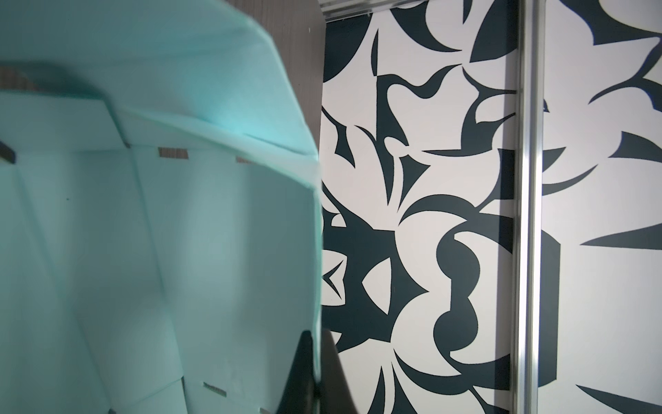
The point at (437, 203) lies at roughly 48.9 cm from the camera.
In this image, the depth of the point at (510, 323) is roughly 44.2 cm.
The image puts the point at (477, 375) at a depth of 45.7 cm.
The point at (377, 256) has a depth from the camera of 52.4 cm.
